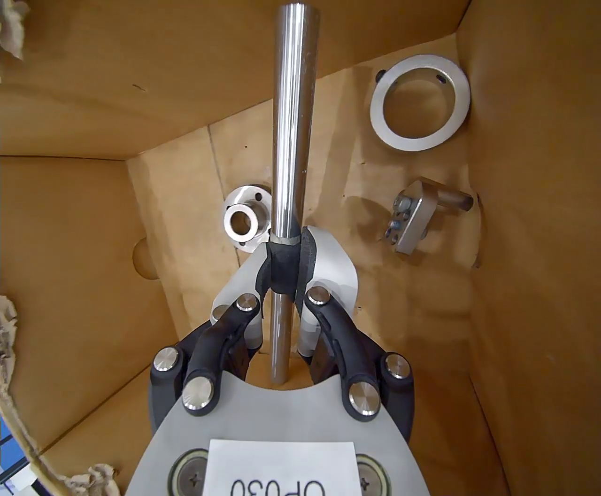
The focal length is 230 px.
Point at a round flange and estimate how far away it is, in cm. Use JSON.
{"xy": [247, 207], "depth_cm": 16.8}
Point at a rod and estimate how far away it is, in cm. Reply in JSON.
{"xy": [297, 31], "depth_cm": 7.1}
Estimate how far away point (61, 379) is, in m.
0.17
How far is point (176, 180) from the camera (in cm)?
22.0
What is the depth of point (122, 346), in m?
0.21
